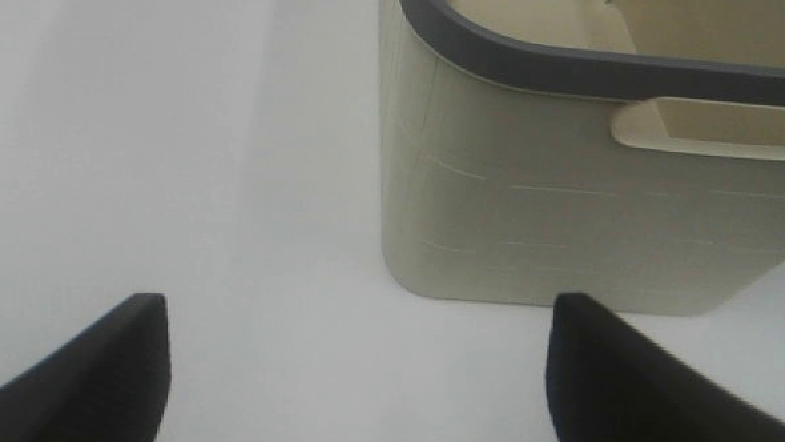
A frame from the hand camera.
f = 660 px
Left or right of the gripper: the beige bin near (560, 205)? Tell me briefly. Should be right.
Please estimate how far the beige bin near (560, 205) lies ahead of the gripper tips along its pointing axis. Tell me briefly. 177 millimetres.
